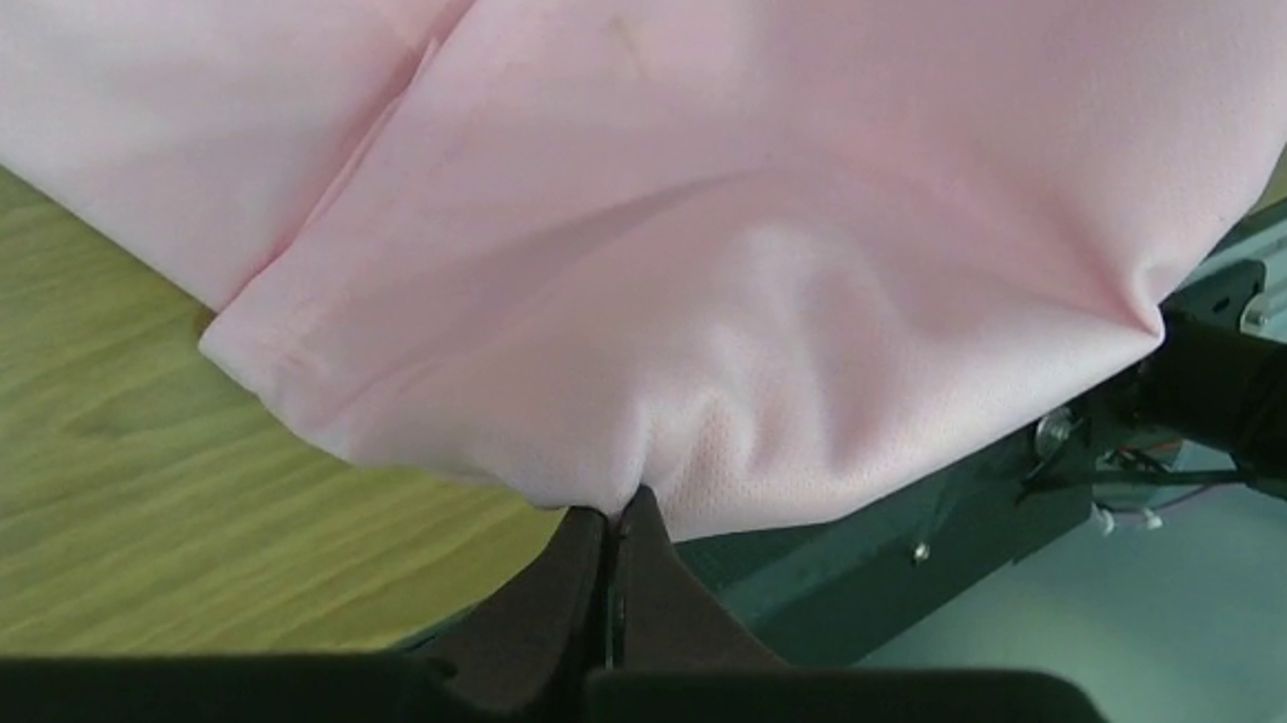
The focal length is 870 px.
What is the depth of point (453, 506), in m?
0.295
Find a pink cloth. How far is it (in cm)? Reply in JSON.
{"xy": [1030, 80], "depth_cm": 19.0}
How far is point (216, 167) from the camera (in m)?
0.222
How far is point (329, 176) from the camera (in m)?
0.234
